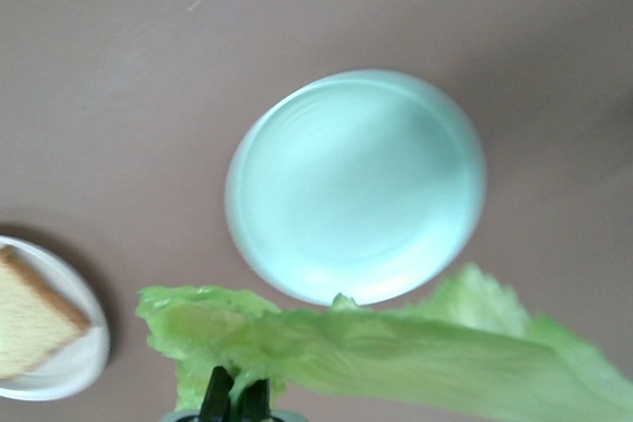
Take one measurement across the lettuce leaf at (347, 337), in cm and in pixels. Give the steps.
Real size ≈ 14.8 cm
Edges: (150, 326), (601, 353)
Apparent size = √((601 - 150)² + (353 - 326)²) = 452 px
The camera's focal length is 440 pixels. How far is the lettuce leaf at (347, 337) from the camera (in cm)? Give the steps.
Distance from the camera = focal length · real size / apparent size = 440 · 14.8 / 452 = 14.4 cm
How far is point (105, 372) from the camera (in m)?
0.486
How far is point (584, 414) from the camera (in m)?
0.134
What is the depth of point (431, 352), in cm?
13.6
